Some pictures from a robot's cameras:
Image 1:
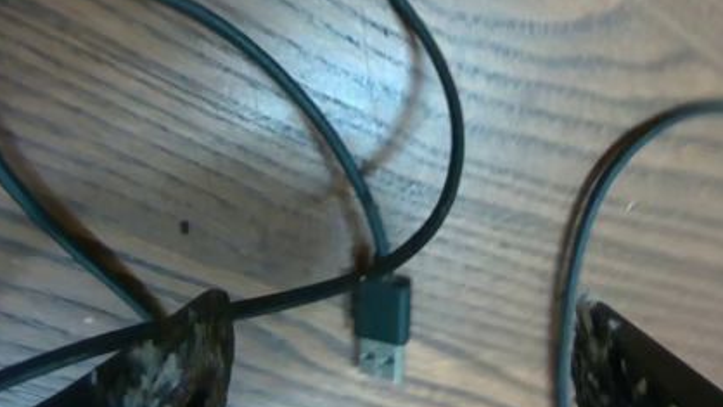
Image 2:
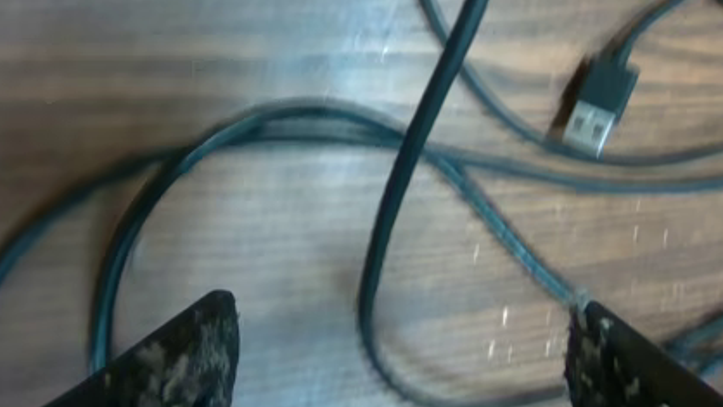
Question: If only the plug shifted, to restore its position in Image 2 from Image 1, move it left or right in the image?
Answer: right

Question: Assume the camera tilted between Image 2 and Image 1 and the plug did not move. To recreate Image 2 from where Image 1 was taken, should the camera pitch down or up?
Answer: down

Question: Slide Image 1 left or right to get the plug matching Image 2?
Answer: right

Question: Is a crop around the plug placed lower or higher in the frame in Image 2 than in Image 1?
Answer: higher

